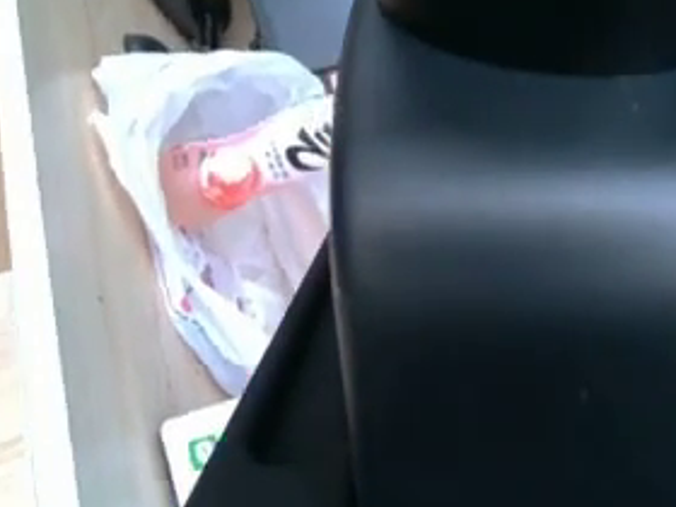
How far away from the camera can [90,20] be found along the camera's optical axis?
695mm

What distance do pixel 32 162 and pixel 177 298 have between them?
151 millimetres

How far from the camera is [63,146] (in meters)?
0.52

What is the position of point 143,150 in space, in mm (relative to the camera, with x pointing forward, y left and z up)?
(587, 134, 72)

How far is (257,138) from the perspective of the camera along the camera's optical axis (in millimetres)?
665

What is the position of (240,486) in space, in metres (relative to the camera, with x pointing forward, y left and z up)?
(0.080, 0.009, -0.023)

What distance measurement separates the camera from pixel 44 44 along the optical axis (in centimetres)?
56.2

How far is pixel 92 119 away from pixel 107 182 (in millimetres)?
44

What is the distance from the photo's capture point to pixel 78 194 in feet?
1.69

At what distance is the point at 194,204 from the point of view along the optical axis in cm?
67.7

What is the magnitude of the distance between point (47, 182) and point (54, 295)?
0.254ft

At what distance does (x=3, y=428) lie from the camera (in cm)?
39.2

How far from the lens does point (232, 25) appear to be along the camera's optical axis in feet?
3.73

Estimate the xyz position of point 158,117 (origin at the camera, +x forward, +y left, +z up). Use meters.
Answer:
(0.628, 0.133, 0.103)

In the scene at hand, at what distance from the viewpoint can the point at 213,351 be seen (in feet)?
1.98
